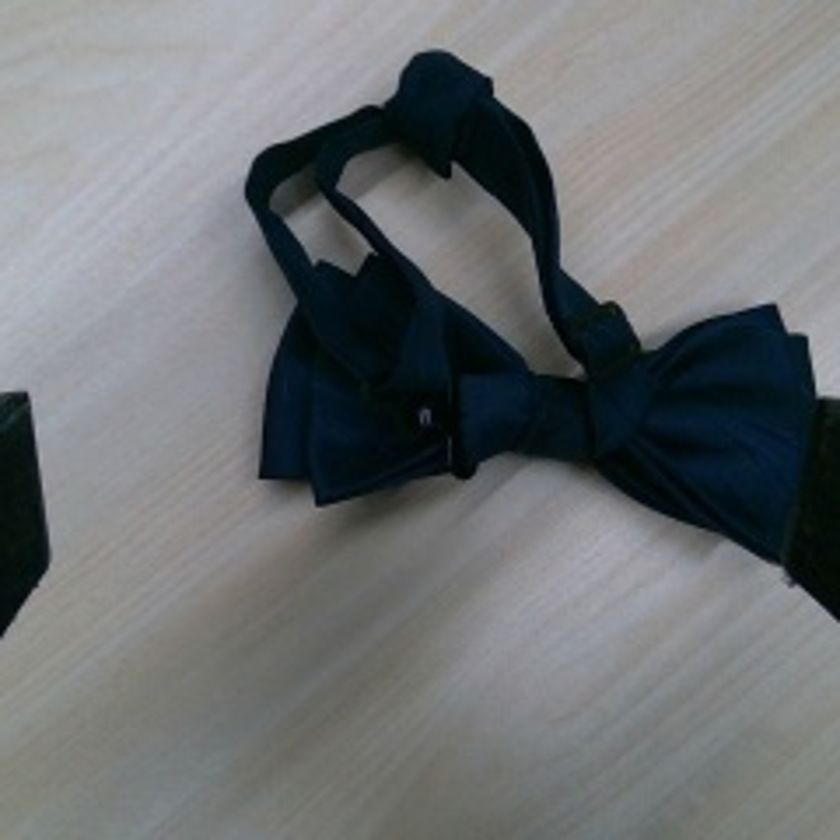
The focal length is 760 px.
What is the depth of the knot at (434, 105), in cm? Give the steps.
Physical span ~ 1.9 cm
Edge pixels: (413, 150), (456, 62)
Apparent span = sqrt((456 - 413)**2 + (150 - 62)**2) = 98 px
Distance from the camera = focal length * physical span / apparent span = 760 * 1.9 / 98 = 14.7 cm
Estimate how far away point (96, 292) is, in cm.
16.5
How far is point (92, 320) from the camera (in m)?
0.164
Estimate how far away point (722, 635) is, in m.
0.161
